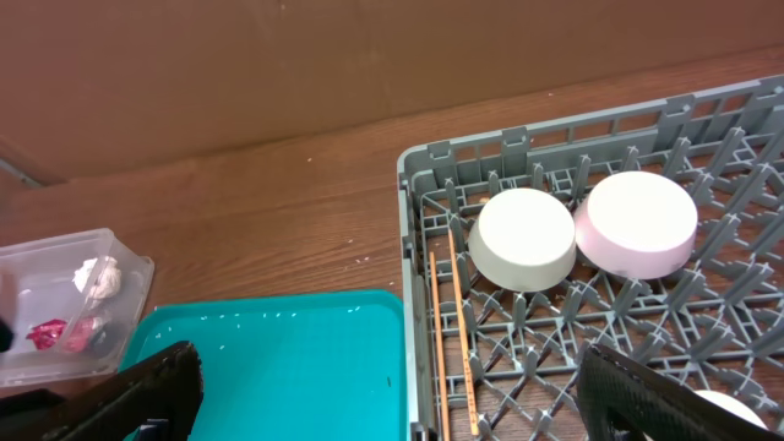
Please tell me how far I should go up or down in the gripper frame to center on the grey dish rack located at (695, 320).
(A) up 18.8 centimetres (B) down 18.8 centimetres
(B) down 18.8 centimetres
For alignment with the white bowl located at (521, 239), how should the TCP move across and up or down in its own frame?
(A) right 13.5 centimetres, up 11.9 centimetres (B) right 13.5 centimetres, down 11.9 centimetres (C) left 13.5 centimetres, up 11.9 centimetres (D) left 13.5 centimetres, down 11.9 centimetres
(B) right 13.5 centimetres, down 11.9 centimetres
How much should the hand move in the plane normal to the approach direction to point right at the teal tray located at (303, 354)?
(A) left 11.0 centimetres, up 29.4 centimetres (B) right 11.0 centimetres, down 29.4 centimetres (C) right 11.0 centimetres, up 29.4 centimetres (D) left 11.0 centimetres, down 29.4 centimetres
(D) left 11.0 centimetres, down 29.4 centimetres
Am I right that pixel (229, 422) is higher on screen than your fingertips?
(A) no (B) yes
(A) no
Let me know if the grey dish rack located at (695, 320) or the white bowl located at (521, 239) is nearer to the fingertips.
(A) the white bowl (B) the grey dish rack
(A) the white bowl
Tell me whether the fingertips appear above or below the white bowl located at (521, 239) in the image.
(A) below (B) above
(A) below
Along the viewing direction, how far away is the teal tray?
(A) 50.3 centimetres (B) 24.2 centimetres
(A) 50.3 centimetres
